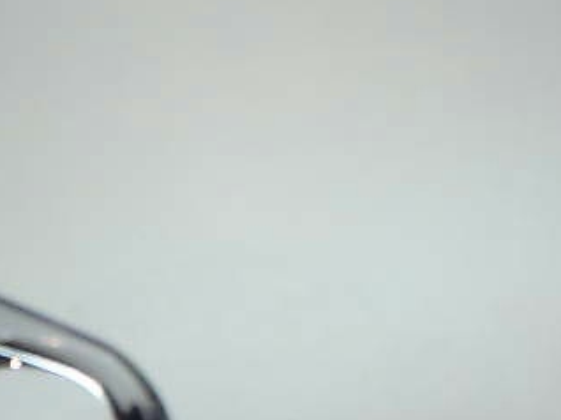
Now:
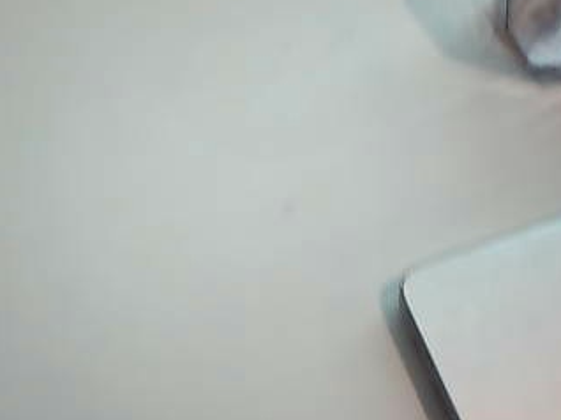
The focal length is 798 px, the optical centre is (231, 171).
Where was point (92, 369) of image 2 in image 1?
out of view
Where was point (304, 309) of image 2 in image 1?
out of view
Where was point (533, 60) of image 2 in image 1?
out of view
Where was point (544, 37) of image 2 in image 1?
out of view
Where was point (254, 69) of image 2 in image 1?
out of view
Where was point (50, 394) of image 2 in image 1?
out of view
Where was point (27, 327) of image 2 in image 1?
out of view
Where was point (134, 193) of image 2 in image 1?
out of view
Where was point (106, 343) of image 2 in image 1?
out of view
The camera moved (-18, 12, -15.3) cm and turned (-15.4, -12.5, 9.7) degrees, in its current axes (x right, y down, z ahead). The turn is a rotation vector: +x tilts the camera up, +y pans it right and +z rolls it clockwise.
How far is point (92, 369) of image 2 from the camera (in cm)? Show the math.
In image 1: out of view, so can't triangulate
Depth by eye ≈ 29.0 cm
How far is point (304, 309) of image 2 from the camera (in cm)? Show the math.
In image 1: out of view, so can't triangulate
Depth by eye ≈ 29.1 cm
